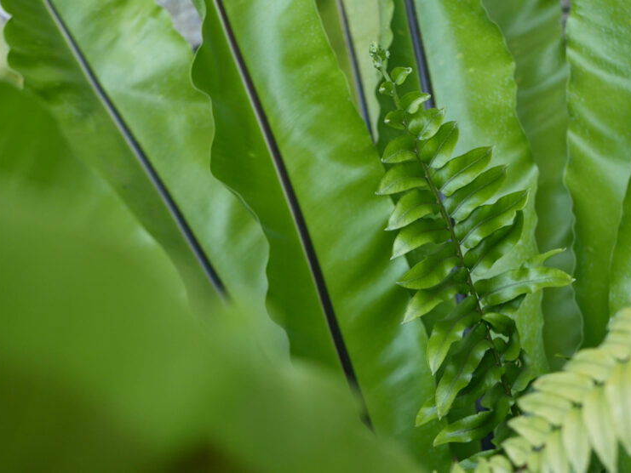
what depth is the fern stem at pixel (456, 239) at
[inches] 22.9in
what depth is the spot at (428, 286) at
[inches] 22.5in
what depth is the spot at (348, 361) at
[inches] 25.9in
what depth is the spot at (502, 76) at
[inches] 27.9in
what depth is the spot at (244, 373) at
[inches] 10.8in
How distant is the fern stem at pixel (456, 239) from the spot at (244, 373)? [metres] 0.332m
